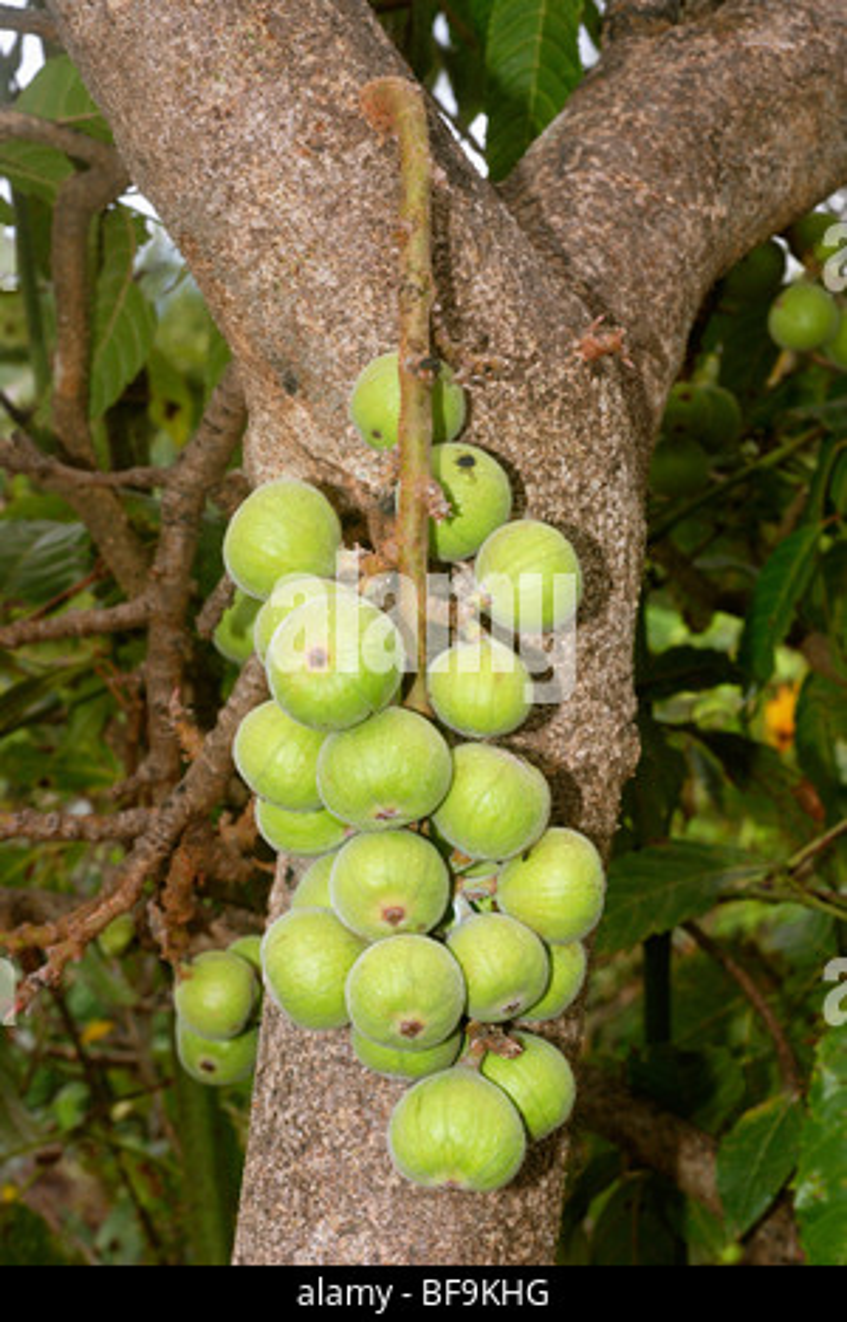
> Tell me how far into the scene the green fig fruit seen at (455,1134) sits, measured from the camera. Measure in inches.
Approximately 18.6 in.
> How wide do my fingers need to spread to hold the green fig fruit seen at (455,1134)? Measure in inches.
Approximately 1.3 in.
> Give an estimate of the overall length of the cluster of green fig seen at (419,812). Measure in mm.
Approximately 200 mm.
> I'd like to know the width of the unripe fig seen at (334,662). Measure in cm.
Approximately 3.3 cm.
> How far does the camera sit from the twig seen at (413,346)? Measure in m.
Approximately 0.478 m.
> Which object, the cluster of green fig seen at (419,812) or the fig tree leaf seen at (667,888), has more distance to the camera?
The fig tree leaf.
